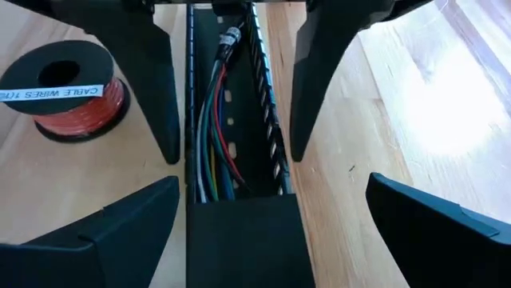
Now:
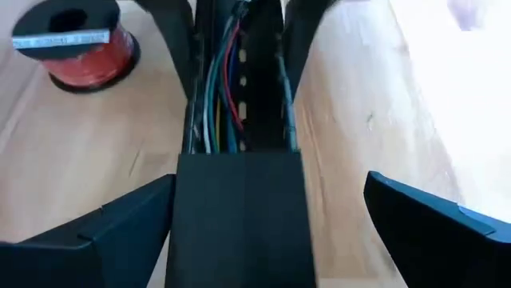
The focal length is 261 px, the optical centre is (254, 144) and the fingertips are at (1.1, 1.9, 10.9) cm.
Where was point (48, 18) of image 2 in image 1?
[39, 71]
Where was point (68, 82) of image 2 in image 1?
[55, 131]
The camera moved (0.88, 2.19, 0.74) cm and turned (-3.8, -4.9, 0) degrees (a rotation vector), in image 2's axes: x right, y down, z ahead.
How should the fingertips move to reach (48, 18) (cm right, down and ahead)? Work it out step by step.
In image 1: (39, 71)
Lens distortion: small
Corrected for the turn = (39, 71) rotated by (3.8, 4.9, 0) degrees = (70, 57)
Disparity in y = 57 - 18 = 39 px
Pixels from centre = 57 - 144 = -87 px
Depth = (focal length · move down - pixels from centre · move ahead) / disparity = (261 · 2.19 - (-87) · 0.74) / 39 = (571.59 - (-64.38)) / 39 = 635.97 / 39 = 16.3 cm
Right of the camera ≈ -13.1 cm
Down from the camera ≈ -8.0 cm
Offset = (right, down, depth) - fingertips = (-13.1, -8.0, 16.3) - (1.1, 1.9, 10.9) = (-14.2, -9.9, 5.4) cm
If I closed now, would that point be between the fingertips? no
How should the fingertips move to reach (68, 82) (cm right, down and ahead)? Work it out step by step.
In image 1: (55, 131)
Lens distortion: small
Corrected for the turn = (55, 131) rotated by (3.8, 4.9, 0) degrees = (87, 115)
Disparity in y = 115 - 82 = 33 px
Pixels from centre = 115 - 144 = -29 px
Depth = (focal length · move down - pixels from centre · move ahead) / disparity = (261 · 2.19 - (-29) · 0.74) / 33 = (571.59 - (-21.46)) / 33 = 593.05 / 33 = 18.0 cm
Right of the camera ≈ -13.1 cm
Down from the camera ≈ -4.4 cm
Offset = (right, down, depth) - fingertips = (-13.1, -4.4, 18.0) - (1.1, 1.9, 10.9) = (-14.2, -6.3, 7.1) cm
If I closed now, would that point be between the fingertips? no
